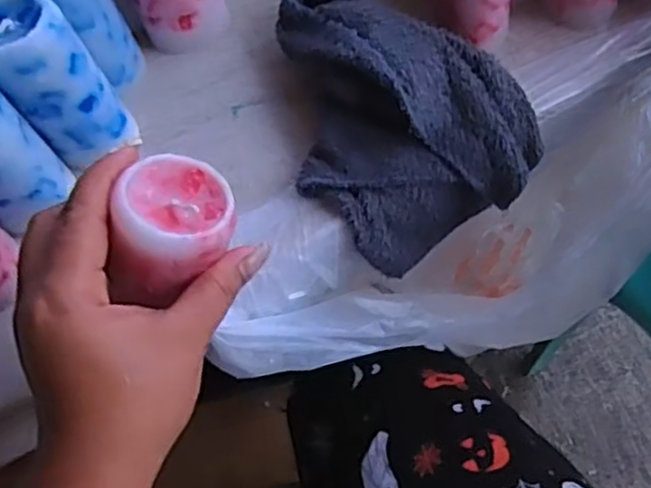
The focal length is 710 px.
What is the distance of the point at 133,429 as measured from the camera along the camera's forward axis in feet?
0.99

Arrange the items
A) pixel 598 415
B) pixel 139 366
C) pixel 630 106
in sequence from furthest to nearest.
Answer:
1. pixel 598 415
2. pixel 630 106
3. pixel 139 366

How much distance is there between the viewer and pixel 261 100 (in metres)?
0.47

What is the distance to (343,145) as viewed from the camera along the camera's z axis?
42.4 centimetres

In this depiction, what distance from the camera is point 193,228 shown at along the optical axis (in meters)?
0.33

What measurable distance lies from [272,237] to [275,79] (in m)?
0.12

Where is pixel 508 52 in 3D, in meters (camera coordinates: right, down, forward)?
(0.122, -0.126, 0.464)

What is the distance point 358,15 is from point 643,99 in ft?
0.66

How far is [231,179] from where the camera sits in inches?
17.45

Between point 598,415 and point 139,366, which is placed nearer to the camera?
point 139,366

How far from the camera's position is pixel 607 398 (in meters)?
1.06

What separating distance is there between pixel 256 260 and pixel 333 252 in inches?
3.82

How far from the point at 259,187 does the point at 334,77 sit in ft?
0.25

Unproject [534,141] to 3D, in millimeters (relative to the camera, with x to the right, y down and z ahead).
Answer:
(130, -63, 426)

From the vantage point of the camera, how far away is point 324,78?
0.43m

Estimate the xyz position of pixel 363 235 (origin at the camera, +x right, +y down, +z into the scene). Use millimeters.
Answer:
(25, -4, 417)

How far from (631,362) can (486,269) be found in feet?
2.08

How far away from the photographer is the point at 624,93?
457mm

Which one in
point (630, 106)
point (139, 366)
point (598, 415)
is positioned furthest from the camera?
point (598, 415)

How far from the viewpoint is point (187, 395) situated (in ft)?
1.04

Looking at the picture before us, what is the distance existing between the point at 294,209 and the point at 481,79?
0.13m

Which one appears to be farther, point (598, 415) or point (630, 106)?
point (598, 415)

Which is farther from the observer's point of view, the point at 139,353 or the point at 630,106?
the point at 630,106
